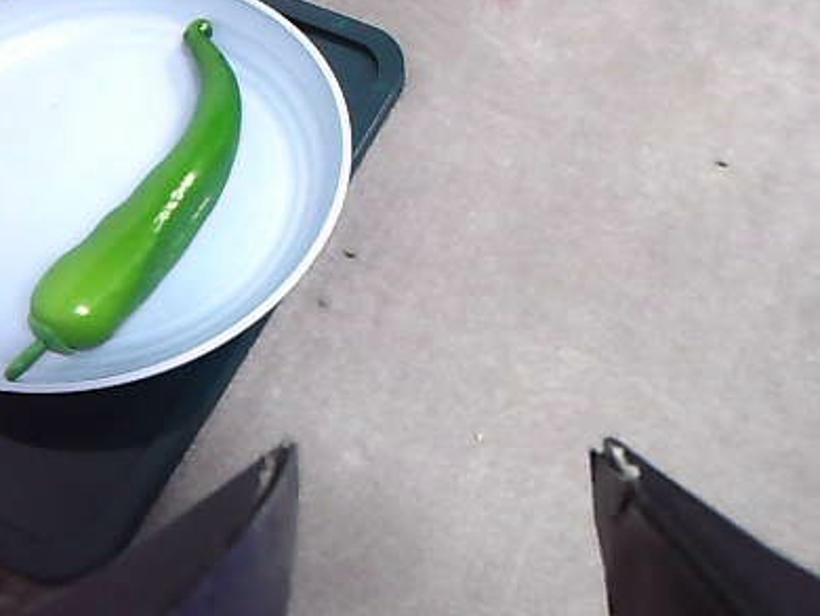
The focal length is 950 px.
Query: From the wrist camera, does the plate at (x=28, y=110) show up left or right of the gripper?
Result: Left
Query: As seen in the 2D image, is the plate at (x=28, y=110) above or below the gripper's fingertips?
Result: Above
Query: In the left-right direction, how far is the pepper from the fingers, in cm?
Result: Left 12.2 centimetres
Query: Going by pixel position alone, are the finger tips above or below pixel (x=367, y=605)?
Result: Above
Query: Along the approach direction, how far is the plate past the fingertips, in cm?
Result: Around 29.0 centimetres
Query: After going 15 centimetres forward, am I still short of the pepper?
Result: Yep
